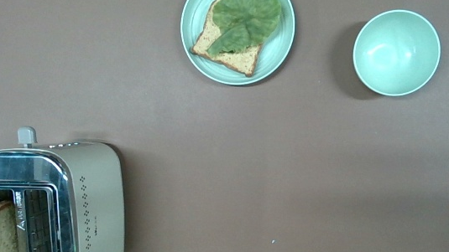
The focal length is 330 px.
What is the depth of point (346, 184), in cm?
59.9
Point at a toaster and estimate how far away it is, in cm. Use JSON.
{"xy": [65, 187], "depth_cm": 45.7}
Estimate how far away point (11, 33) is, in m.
0.617
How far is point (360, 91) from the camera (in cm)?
57.8
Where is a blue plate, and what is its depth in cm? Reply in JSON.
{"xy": [277, 47], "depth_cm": 57.2}
